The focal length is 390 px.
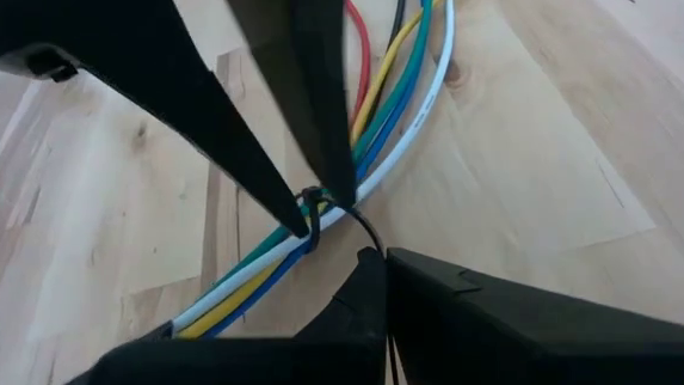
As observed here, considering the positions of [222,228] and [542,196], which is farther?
[222,228]

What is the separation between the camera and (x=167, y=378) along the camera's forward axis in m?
0.04

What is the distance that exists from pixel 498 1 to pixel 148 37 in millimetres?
210

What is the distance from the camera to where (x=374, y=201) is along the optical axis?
0.557ft

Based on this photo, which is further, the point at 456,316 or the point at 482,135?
the point at 482,135

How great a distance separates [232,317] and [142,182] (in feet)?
0.37

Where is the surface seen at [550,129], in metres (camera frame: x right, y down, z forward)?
(0.090, -0.027, 0.165)

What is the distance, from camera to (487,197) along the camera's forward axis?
0.16 metres

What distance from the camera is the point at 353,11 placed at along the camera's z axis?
25.3 centimetres

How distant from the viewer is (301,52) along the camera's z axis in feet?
0.33

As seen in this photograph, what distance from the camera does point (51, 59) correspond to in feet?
0.23

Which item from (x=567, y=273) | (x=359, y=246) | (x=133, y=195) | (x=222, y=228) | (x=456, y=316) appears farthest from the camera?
(x=133, y=195)

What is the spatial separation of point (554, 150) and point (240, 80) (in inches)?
7.29

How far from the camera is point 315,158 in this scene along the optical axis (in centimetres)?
12.3

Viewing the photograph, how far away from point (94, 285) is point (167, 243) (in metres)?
0.04

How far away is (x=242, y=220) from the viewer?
0.18m

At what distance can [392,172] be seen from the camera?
0.17 metres

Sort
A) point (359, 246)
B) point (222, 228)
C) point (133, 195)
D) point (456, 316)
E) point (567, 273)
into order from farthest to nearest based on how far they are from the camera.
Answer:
1. point (133, 195)
2. point (222, 228)
3. point (359, 246)
4. point (567, 273)
5. point (456, 316)

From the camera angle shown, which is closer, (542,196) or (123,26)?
(123,26)

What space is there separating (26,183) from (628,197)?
32.9 centimetres

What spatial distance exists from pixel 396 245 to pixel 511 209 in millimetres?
47

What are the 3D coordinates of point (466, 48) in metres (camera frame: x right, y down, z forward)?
(0.067, -0.077, 0.207)

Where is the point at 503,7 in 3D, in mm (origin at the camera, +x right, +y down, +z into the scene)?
(91, -104, 217)
